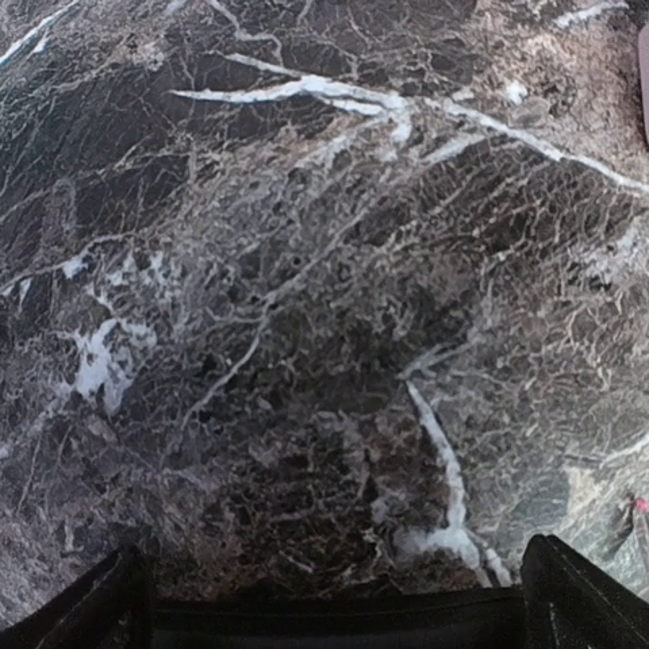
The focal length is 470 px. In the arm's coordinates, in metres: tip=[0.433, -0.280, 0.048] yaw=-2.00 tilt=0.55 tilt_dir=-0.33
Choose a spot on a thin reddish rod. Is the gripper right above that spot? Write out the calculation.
Thin reddish rod: at (646, 548)
Where the gripper would land: (346, 531)
Error right in the picture ≈ 0.097 m
Error up in the picture ≈ -0.016 m
Picture right, in the arm's axes = (cos(yaw), sin(yaw)) = (cos(-2.00), sin(-2.00)) = (-0.416, -0.909)
Picture up, in the arm's axes = (-sin(yaw), cos(yaw)) = (0.909, -0.416)
Move = error right × picture right + error up × picture up = 0.097 × (-0.416, -0.909) + (-0.016) × (0.909, -0.416) = (-0.055, -0.082) m
Goal = tip + move = (0.433, -0.280) + (-0.055, -0.082) = (0.378, -0.362) m
Distance to move = √((-0.055)² + (-0.082)²) = 0.099 m
Lined up (within 0.02 m)? 0.099 ≥ 0.02, so no
